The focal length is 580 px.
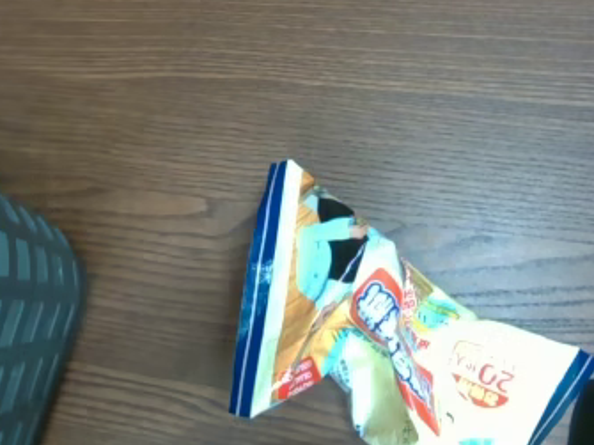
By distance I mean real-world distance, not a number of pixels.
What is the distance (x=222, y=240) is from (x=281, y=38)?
5.95 inches

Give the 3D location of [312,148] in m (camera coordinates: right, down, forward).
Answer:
(0.010, -0.051, 0.395)

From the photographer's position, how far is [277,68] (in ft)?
1.34

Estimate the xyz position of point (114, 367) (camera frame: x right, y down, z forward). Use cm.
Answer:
(-12.3, 9.8, 38.2)

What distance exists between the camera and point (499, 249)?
0.37 m

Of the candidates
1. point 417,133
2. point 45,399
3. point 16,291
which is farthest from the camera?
point 417,133

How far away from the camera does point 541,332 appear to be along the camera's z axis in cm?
36.4

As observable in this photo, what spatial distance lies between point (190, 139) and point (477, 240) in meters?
0.20

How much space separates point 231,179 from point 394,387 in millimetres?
176

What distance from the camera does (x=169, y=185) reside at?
400 mm

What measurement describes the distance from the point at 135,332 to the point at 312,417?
129 millimetres

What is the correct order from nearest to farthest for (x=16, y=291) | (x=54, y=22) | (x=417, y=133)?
(x=16, y=291) → (x=417, y=133) → (x=54, y=22)

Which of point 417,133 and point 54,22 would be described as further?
point 54,22

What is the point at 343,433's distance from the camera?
1.193 ft

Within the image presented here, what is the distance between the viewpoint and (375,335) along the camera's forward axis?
29.6 cm

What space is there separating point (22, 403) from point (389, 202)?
0.25 meters

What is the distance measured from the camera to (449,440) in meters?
0.30

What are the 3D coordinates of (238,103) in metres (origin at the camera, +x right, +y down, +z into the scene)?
(-0.042, -0.084, 0.405)

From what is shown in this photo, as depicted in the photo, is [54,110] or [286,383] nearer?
[286,383]

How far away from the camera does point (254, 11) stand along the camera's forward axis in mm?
416

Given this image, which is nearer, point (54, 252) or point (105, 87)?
point (54, 252)

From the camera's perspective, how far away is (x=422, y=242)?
1.243 ft
